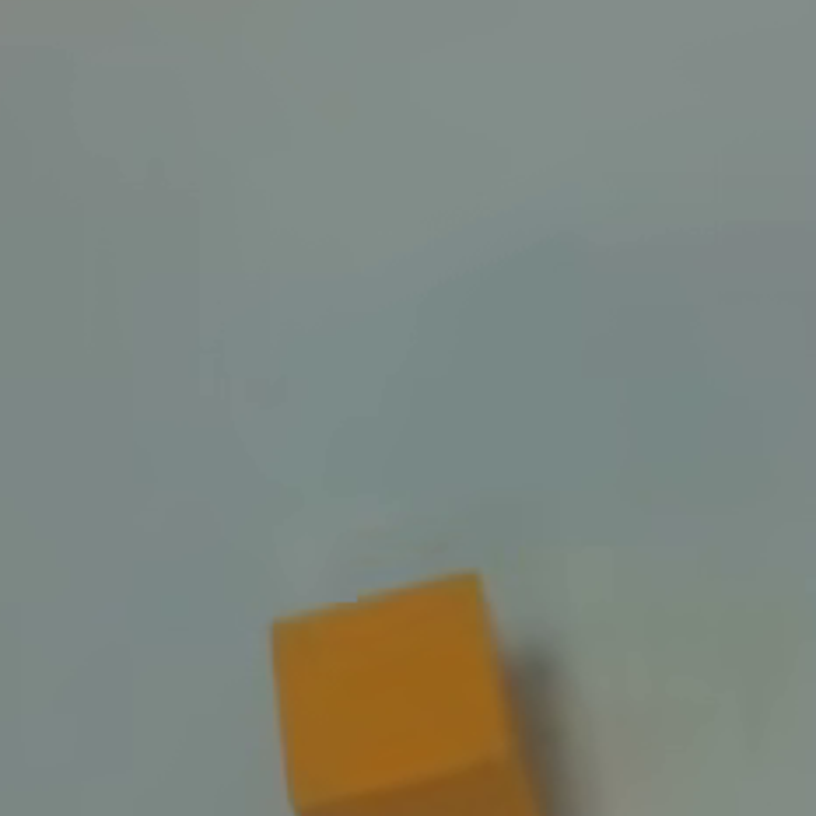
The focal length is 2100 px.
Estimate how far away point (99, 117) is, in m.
0.48
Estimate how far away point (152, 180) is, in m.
0.46
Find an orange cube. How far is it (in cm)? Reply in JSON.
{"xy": [411, 730], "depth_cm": 32.3}
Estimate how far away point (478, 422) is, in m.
0.40
